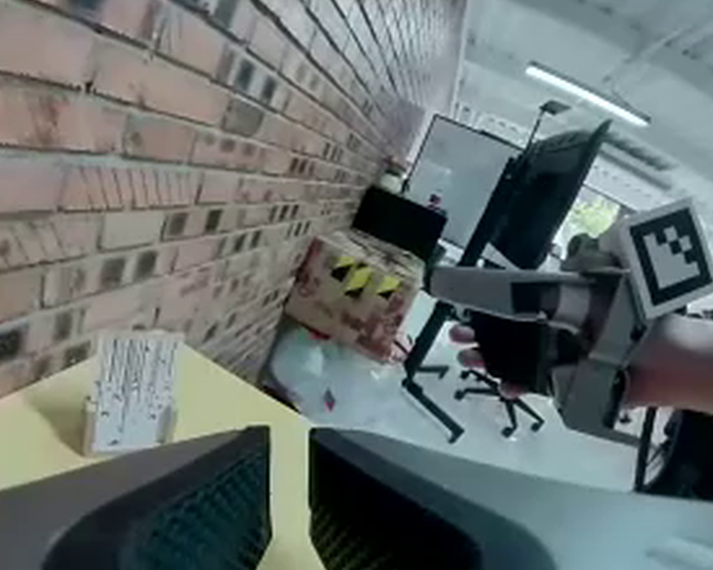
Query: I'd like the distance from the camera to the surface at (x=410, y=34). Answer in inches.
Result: 50.4 in.
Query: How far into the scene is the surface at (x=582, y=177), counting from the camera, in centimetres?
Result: 145.4 cm.
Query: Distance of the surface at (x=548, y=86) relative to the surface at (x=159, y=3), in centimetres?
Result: 414.6 cm.
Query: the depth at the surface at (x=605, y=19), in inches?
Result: 93.4 in.
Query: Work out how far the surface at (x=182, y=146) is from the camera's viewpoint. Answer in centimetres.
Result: 45.0 cm.
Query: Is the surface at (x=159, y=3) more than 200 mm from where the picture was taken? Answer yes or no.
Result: Yes.
